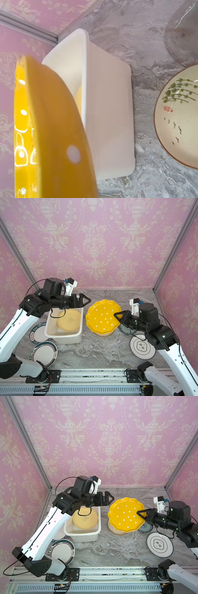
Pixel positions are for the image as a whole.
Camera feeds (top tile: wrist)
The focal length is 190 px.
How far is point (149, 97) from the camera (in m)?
0.460
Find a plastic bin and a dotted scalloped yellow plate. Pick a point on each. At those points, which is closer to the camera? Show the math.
Plastic bin: at (110, 107), depth: about 42.1 cm
Dotted scalloped yellow plate: at (54, 166), depth: about 6.4 cm
Depths: 6.4 < 42.1
Closer: dotted scalloped yellow plate
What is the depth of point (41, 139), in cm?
6.6
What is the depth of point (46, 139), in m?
0.068
